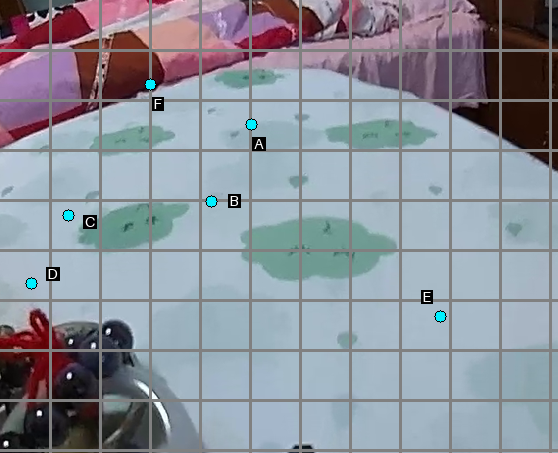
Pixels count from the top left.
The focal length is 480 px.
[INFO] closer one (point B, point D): Point D.
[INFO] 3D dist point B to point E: 0.140 m.
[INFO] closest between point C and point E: Point E.
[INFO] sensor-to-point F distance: 0.954 m.
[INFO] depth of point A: 0.337 m.
